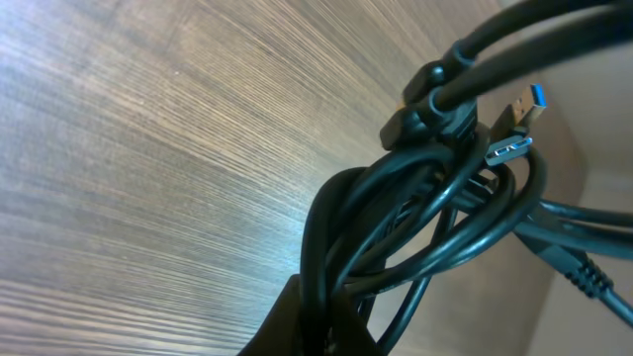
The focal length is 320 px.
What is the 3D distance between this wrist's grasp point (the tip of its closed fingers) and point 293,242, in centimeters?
22.4

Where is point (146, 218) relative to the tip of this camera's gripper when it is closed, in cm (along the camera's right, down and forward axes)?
(-12.7, -0.4, 14.3)

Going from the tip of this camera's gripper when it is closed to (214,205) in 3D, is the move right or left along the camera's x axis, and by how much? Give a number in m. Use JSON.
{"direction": "left", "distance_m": 0.085}

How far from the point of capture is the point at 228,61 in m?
0.256

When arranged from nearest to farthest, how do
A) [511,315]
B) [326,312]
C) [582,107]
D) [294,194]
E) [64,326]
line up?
1. [326,312]
2. [64,326]
3. [294,194]
4. [582,107]
5. [511,315]

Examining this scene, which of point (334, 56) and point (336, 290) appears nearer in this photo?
point (336, 290)

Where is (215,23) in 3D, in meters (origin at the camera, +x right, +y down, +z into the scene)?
(-0.079, -0.120, 0.246)

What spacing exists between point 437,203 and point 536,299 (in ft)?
2.600

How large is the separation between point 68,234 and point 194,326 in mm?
123

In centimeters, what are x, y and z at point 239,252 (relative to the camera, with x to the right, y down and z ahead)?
(-6.9, 6.6, 28.6)

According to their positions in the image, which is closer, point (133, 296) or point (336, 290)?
point (336, 290)

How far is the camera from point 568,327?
0.696 metres

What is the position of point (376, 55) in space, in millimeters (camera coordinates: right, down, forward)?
(63, -132, 342)

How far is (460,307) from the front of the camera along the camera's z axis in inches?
20.48

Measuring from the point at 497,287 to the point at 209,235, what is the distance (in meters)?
0.550

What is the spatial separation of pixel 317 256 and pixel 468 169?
60mm

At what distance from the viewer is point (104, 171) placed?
219 millimetres

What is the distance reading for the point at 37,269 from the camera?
0.206 meters

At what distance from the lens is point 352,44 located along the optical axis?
1.055 feet

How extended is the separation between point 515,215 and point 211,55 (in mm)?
232

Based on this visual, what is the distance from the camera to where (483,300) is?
1.850 ft

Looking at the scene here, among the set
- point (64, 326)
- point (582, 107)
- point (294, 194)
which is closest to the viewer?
point (64, 326)

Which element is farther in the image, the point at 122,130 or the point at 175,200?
the point at 175,200

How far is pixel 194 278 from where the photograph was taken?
0.266m

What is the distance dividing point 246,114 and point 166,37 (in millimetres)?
80

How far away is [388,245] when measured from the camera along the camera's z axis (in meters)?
0.114

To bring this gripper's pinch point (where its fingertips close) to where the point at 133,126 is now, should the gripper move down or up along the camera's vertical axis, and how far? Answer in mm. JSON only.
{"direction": "up", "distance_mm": 71}
